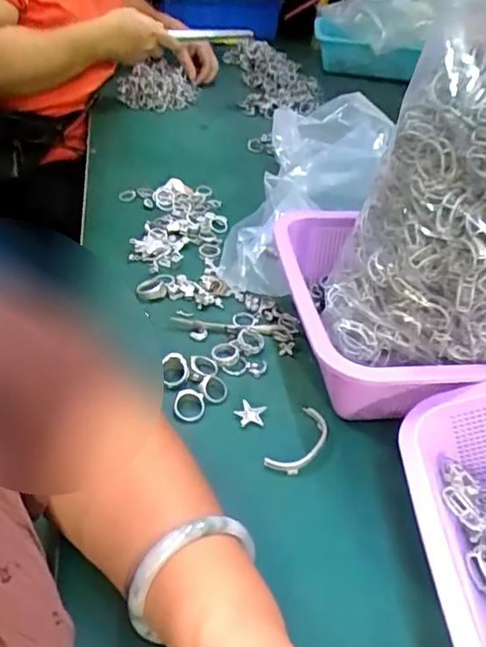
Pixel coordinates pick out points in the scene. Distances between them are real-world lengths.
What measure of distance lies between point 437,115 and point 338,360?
0.524ft

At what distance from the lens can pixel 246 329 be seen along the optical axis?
0.495 metres

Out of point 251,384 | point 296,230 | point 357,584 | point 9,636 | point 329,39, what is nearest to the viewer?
point 9,636

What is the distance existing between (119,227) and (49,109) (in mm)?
438

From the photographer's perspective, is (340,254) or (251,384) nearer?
(251,384)

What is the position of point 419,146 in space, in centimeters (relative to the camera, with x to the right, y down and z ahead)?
(10.7, -10.7, 33.9)

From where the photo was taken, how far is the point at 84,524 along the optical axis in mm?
301

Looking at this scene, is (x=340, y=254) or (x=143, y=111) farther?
(x=143, y=111)

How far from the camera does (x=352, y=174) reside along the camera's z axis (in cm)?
60.7

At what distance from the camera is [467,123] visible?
0.301 meters

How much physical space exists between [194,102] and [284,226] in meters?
0.494

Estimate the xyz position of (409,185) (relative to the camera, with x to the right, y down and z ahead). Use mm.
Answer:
(101, -83, 338)

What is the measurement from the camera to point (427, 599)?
1.111ft

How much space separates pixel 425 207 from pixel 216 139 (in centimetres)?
55.1

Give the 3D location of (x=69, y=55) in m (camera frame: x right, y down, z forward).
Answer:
(-0.265, -0.411, 0.860)

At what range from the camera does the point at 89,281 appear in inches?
21.91

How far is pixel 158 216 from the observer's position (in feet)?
2.053

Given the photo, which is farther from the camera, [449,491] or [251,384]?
[251,384]

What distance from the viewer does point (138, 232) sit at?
59.2cm

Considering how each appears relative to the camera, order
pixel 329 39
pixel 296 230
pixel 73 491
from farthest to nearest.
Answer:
pixel 329 39, pixel 296 230, pixel 73 491

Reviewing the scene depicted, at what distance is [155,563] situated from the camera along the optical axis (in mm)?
259

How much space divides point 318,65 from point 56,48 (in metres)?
0.496

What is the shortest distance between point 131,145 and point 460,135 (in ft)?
1.804
